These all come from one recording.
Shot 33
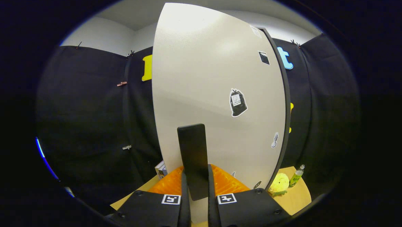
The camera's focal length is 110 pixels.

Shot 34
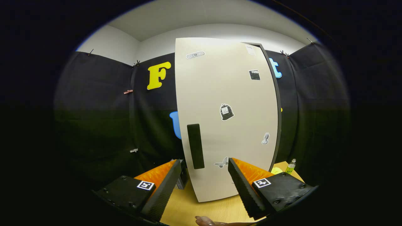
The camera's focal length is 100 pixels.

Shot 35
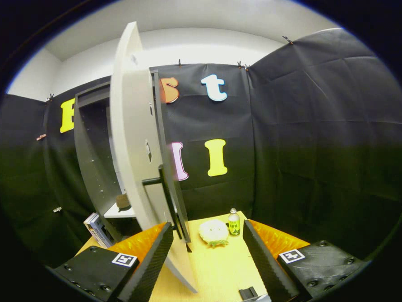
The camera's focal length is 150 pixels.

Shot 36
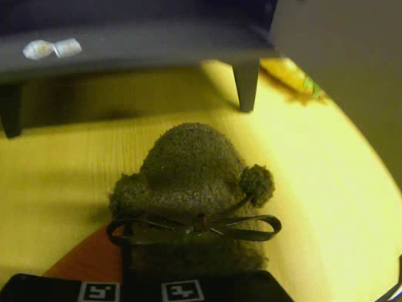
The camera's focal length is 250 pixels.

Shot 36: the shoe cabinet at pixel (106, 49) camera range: 8 in
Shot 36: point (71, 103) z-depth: 12 in
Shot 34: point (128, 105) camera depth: 31 in
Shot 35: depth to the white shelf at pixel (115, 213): 20 in
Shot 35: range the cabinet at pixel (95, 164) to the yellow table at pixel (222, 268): 30 in
